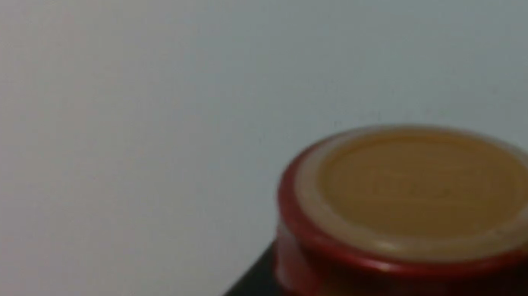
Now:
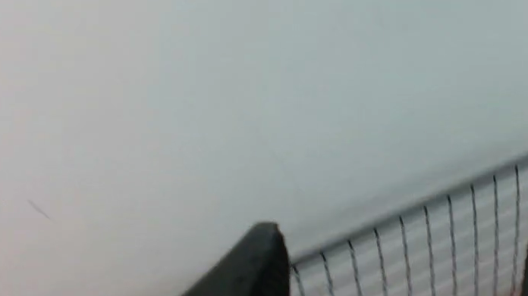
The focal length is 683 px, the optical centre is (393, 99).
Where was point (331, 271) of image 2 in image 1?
out of view
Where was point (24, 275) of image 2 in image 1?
out of view
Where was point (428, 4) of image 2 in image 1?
[420, 89]
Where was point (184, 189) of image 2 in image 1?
out of view
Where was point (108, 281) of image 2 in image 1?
out of view
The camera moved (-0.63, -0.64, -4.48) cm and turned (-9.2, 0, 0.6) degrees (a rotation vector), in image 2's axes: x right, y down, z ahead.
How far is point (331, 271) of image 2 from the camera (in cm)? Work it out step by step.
Same point in image 1: out of view, so can't triangulate
Estimated depth ≈ 45.8 cm
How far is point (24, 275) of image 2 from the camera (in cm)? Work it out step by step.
Same point in image 1: out of view, so can't triangulate
Estimated depth ≈ 35.0 cm
